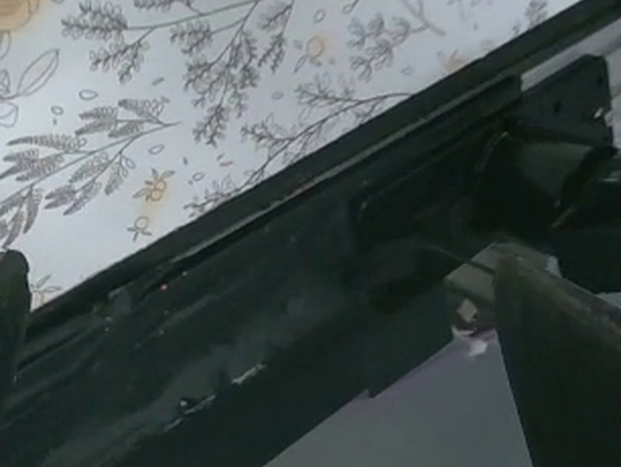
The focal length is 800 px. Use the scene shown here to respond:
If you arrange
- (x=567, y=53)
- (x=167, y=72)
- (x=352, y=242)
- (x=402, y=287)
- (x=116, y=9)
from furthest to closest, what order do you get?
(x=567, y=53) → (x=402, y=287) → (x=352, y=242) → (x=167, y=72) → (x=116, y=9)

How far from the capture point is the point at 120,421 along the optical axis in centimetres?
34.4

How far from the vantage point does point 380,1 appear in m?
0.36

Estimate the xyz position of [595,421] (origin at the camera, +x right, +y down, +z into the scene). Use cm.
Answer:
(3.7, 2.5, 10.9)

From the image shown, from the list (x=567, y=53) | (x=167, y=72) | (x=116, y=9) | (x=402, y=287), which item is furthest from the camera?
(x=567, y=53)

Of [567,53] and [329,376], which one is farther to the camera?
[567,53]

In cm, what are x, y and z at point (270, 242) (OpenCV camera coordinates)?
(-1.8, 0.4, 36.6)

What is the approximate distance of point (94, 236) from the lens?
0.31 m

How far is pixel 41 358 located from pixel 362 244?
0.16m

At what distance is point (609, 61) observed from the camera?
48.7cm

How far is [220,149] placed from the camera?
0.33 metres

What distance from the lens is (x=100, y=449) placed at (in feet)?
1.12

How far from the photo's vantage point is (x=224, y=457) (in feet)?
1.26

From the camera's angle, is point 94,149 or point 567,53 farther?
point 567,53

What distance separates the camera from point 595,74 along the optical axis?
0.47 meters

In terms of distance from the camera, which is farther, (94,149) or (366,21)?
(366,21)

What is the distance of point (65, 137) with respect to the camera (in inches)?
11.45

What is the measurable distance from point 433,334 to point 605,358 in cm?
35.3

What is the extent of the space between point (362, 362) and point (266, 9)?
0.19m

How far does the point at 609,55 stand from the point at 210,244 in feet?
0.94

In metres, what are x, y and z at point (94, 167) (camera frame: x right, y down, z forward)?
(-0.083, -0.025, 0.301)

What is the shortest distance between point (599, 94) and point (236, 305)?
0.26m

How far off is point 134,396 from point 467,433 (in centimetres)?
24.0
